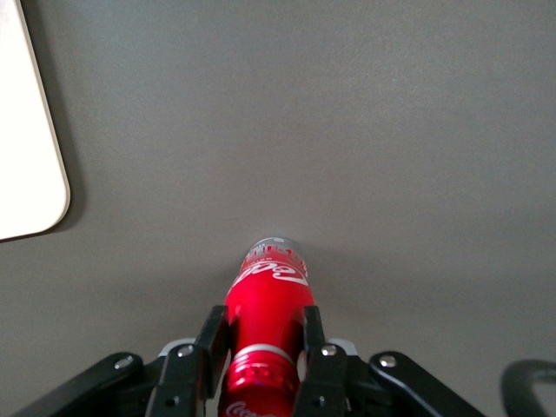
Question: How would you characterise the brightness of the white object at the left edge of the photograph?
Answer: It is very bright and appears overexposed.

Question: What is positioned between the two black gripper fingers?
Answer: A red bottle

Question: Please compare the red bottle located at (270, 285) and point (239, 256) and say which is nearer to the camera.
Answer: The red bottle located at (270, 285).

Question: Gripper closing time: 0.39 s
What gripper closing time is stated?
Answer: 0.39 s

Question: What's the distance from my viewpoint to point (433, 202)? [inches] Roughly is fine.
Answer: 11 in.

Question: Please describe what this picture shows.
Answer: A black gripper holds a red bottle with white lettering in front of a plain grey surface, with part of a white, round-cornered object at the upper left.

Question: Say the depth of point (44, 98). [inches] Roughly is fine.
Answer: 11 in.

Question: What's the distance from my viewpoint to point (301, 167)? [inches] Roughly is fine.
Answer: 11 in.

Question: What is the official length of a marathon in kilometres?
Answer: 42.195 kilometres

